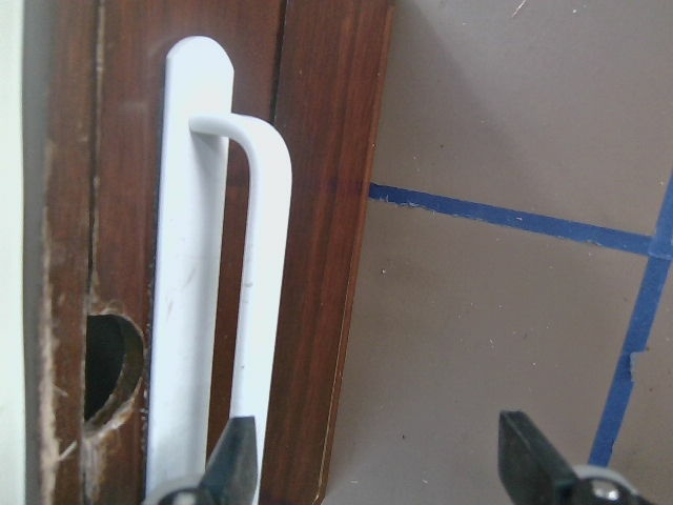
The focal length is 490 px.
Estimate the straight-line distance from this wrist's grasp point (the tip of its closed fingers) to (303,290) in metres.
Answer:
0.105

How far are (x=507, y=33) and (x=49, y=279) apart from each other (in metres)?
0.246

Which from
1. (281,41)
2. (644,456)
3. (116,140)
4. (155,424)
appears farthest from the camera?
(644,456)

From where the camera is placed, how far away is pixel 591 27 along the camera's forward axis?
9.53 inches

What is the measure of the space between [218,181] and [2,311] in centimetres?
7.3

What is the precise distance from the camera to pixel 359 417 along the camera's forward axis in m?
0.329

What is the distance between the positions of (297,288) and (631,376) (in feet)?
0.589

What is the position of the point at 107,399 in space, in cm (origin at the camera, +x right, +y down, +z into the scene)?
(-7.6, 4.8, 16.0)

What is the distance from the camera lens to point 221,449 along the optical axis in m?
0.128

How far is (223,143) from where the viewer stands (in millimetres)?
163

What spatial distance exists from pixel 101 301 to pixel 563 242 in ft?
0.735

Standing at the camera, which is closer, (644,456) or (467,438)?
(644,456)

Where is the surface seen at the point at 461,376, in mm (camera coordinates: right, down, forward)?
(74, 73, 294)

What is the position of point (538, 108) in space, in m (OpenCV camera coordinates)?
(0.106, -0.077, 0.257)

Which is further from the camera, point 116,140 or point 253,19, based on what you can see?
point 253,19

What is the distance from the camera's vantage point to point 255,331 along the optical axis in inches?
6.02

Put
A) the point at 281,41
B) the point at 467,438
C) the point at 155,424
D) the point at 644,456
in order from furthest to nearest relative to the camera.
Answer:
the point at 467,438 > the point at 644,456 > the point at 281,41 > the point at 155,424

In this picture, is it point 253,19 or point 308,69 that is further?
point 308,69

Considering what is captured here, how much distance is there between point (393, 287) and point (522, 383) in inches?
3.63

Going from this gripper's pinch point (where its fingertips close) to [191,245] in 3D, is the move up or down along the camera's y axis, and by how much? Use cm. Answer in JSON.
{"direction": "up", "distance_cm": 6.1}

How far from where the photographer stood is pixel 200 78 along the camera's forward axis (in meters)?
0.149

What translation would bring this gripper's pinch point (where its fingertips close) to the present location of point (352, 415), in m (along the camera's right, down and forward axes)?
(-0.002, 0.051, 0.171)

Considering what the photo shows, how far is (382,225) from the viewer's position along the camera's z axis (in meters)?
0.305

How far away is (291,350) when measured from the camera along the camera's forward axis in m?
0.255

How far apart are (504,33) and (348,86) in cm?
9.0

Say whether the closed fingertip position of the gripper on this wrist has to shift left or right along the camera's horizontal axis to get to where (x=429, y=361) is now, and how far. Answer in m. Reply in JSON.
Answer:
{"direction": "right", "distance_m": 0.044}

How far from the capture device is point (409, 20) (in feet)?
0.924
